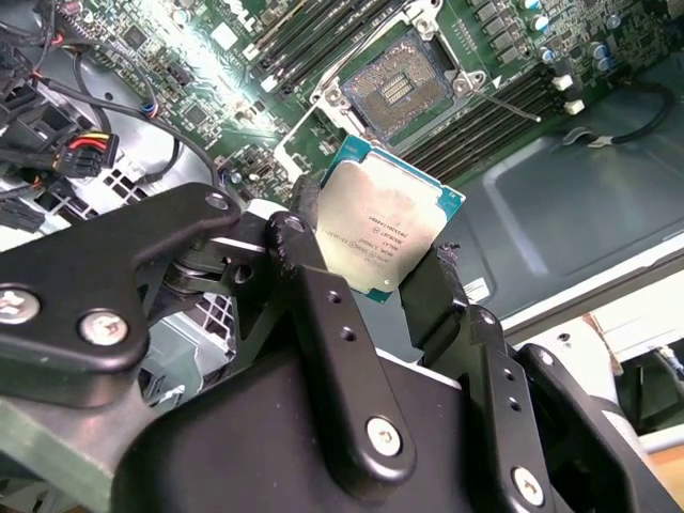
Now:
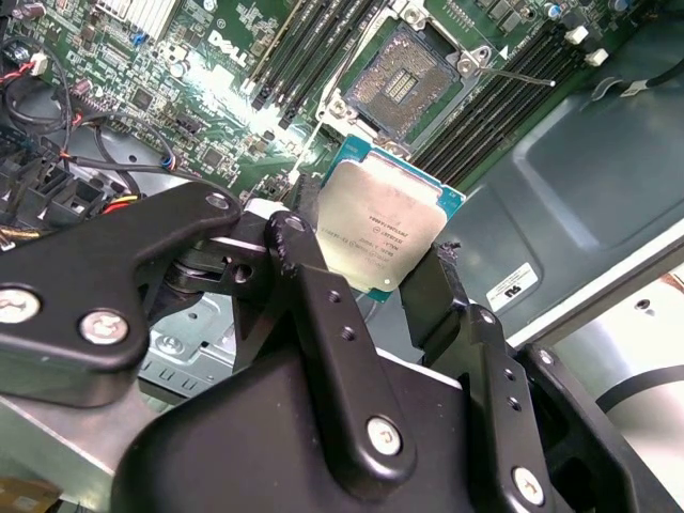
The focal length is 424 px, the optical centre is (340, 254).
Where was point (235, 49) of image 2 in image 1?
[245, 12]
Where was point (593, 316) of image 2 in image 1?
[533, 334]
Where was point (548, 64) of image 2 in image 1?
[532, 102]
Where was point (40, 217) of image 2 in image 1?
[0, 133]
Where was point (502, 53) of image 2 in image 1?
[495, 82]
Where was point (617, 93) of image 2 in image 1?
[585, 143]
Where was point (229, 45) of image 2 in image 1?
[239, 6]
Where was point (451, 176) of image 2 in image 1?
hidden
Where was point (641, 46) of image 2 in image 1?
[612, 106]
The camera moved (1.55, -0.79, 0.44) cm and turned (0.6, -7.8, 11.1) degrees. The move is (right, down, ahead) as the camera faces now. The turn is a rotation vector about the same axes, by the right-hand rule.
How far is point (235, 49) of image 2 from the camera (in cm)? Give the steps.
Match in image 1: (245, 12)
Lens distortion: small
Corrected for the turn = (245, 12) rotated by (-0.6, 7.8, -11.1) degrees = (262, 41)
Disparity in x = 262 - 235 = 27 px
Pixels from centre = 262 - 340 = -78 px
Depth = (focal length * move right - pixels from centre * move ahead) / disparity = (424 * 1.55 - (-78) * 0.44) / 27 = (657.2 - (-34.32)) / 27 = 691.52 / 27 = 25.6 cm
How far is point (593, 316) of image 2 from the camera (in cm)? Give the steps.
Match in image 1: (533, 334)
Lens distortion: small
Corrected for the turn = (533, 334) rotated by (-0.6, 7.8, -11.1) degrees = (622, 297)
Disparity in x = 622 - 593 = 29 px
Pixels from centre = 622 - 340 = 282 px
Depth = (focal length * move right - pixels from centre * move ahead) / disparity = (424 * 1.55 - 282 * 0.44) / 29 = (657.2 - 124.08) / 29 = 533.12 / 29 = 18.4 cm
